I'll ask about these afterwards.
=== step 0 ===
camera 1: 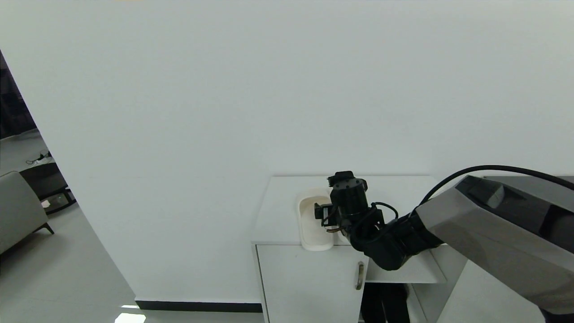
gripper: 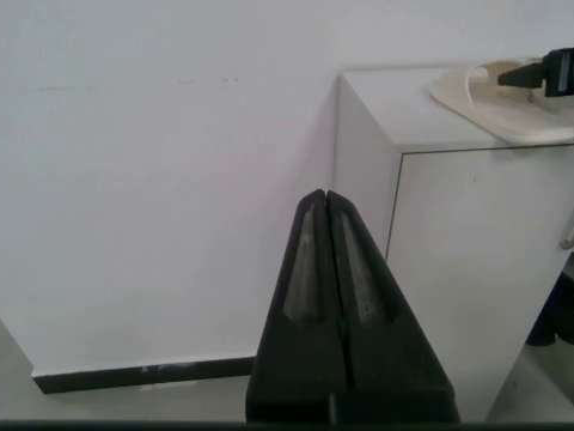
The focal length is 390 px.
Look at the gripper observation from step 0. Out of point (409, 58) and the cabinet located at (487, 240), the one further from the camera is point (409, 58).
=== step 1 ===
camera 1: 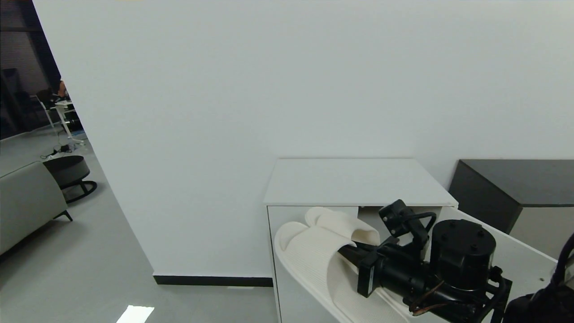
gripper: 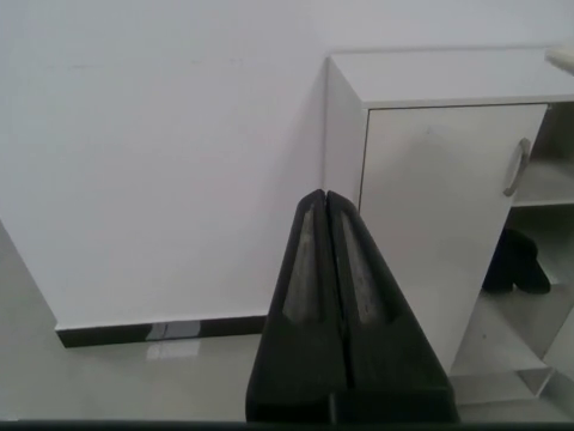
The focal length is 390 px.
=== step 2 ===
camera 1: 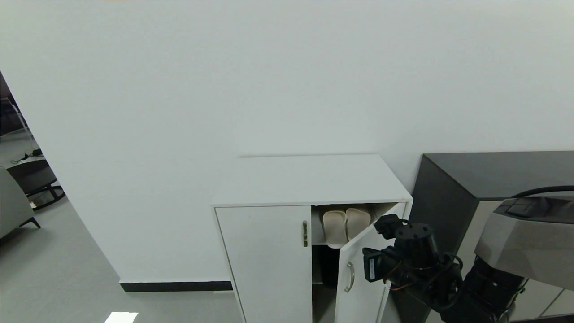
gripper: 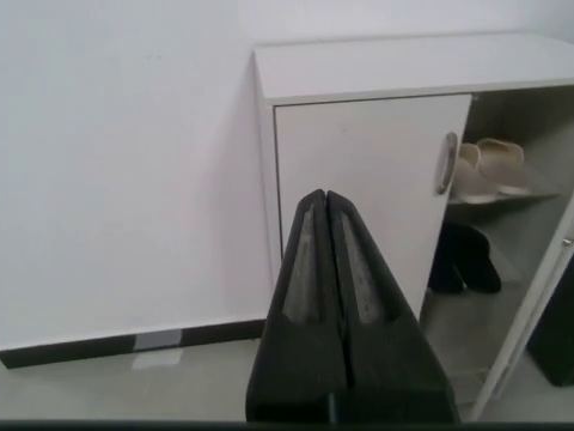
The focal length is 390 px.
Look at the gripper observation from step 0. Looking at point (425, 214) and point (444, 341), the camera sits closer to point (425, 214).
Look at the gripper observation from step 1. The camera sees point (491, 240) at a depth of 56.8 centimeters.
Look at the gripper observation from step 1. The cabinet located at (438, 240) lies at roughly 56.0 centimeters from the camera.
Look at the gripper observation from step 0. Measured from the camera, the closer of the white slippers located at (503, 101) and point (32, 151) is the white slippers located at (503, 101).
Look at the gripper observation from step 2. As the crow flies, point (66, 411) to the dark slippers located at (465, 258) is 88.7 centimeters.
